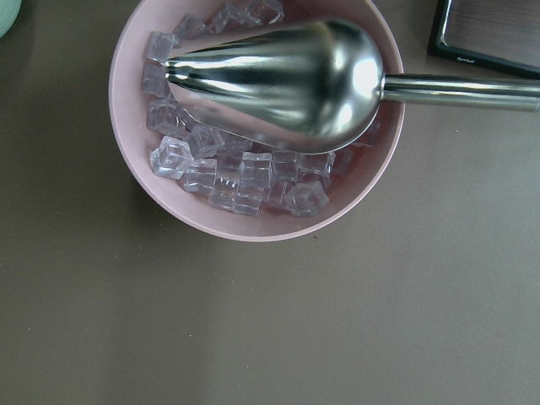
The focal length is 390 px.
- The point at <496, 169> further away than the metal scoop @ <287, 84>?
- yes
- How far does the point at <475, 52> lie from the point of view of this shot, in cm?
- Roughly 35.6 centimetres from the viewpoint.
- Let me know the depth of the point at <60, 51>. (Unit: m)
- Somewhere near 0.356 metres.
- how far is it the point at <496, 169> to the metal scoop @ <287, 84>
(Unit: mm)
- Roughly 235 millimetres in a straight line.
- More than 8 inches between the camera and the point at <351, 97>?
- yes
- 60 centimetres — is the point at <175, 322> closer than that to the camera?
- yes
